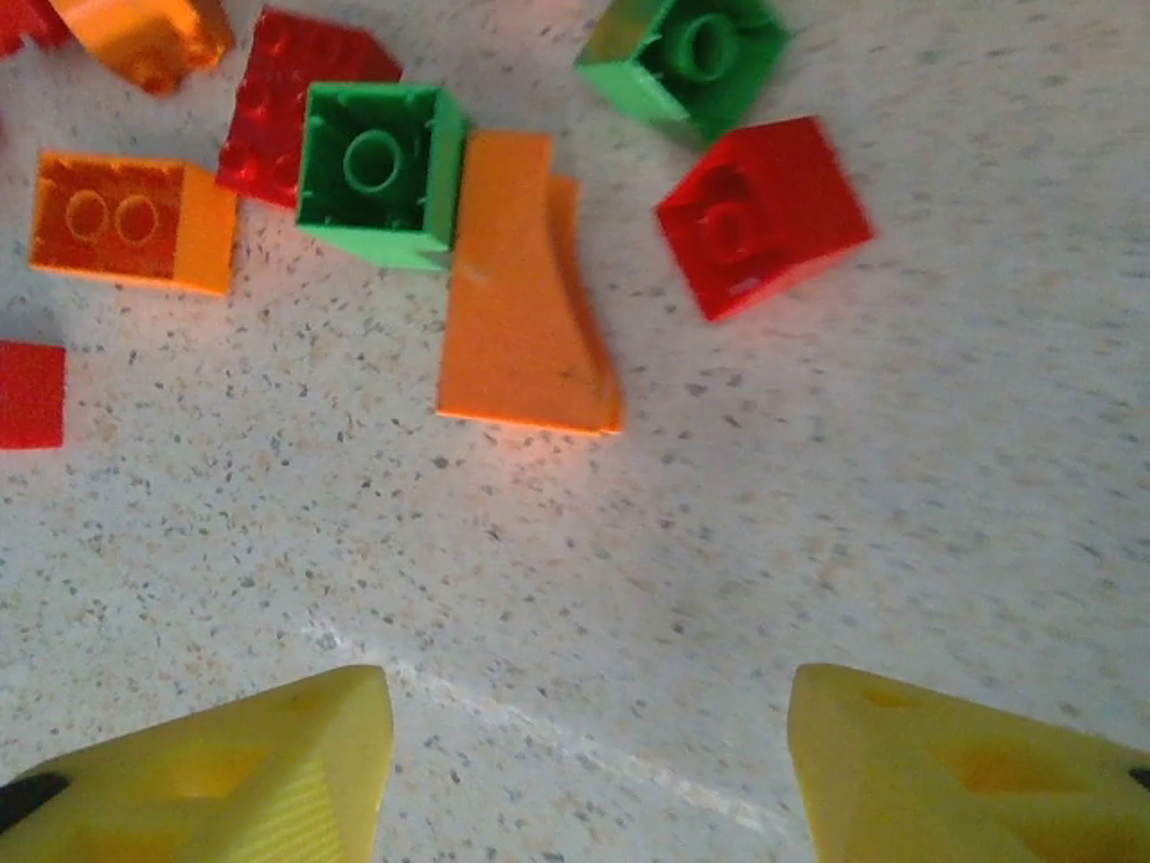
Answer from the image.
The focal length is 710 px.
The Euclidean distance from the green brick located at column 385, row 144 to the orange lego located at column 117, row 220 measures 89 mm.
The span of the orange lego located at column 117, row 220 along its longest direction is 52 mm.
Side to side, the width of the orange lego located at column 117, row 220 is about 32 mm.
